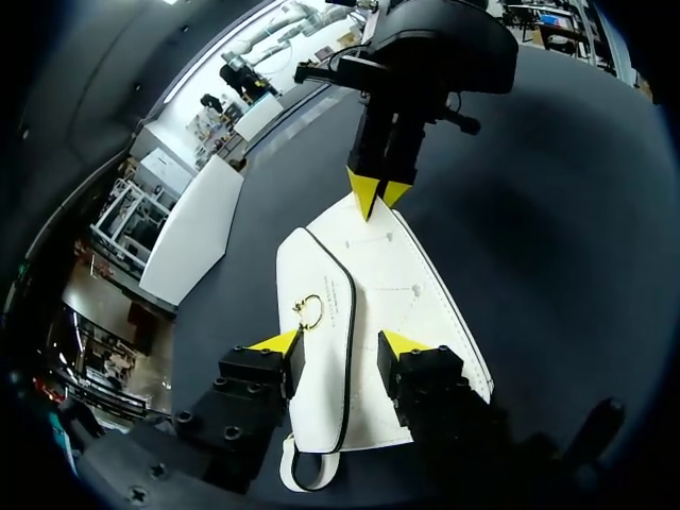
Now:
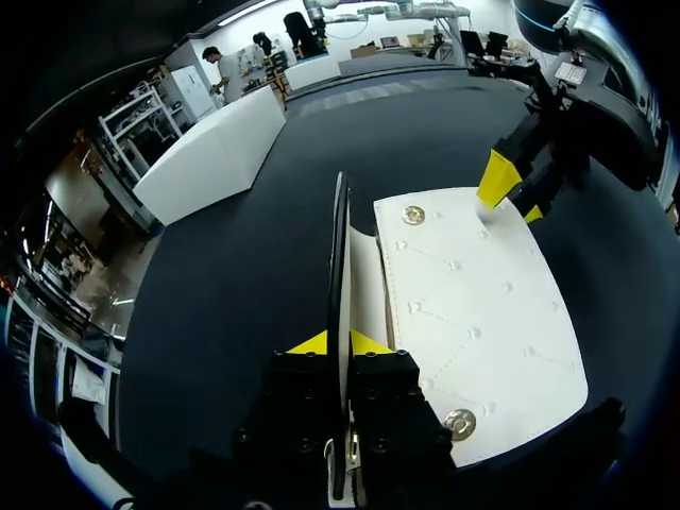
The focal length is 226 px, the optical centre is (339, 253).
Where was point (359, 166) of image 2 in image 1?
[297, 200]
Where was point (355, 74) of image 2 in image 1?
[295, 103]
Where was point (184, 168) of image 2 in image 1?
[170, 255]
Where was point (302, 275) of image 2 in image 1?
[266, 313]
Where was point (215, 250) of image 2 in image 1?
[212, 313]
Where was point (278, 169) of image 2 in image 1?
[243, 227]
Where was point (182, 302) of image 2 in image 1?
[200, 361]
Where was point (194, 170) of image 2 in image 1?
[178, 254]
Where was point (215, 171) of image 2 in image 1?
[193, 249]
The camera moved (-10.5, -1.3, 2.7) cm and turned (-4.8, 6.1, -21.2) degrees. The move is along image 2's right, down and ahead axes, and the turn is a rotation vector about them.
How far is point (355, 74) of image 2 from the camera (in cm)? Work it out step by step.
Match in image 1: (295, 103)
Lens distortion: too large to triangulate
Depth ≈ 99.3 cm
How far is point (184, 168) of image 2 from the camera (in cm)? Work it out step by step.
Match in image 1: (170, 255)
Lens distortion: too large to triangulate
Depth ≈ 35.2 cm
